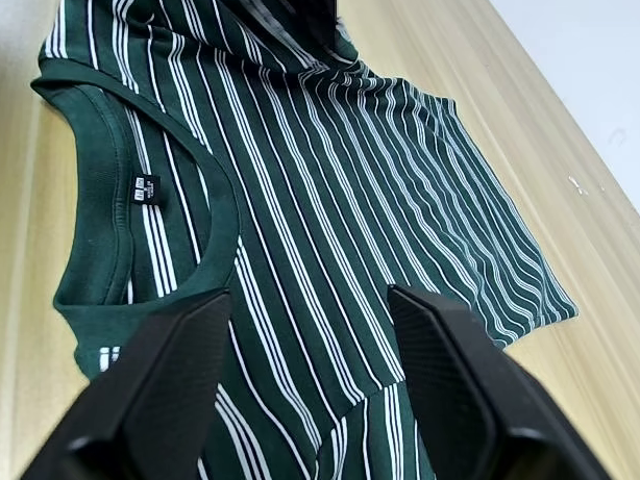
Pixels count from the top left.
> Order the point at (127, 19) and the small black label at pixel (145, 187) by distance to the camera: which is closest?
the small black label at pixel (145, 187)
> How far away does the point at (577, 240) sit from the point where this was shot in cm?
It's 39.3 centimeters away.
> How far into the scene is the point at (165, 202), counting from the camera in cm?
Estimated at 16.4 centimeters.
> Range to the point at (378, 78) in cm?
Depth: 32.5 centimeters.
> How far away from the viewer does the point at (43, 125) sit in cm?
Its depth is about 15.9 centimeters.
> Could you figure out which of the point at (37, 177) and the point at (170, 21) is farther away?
The more distant is the point at (170, 21).
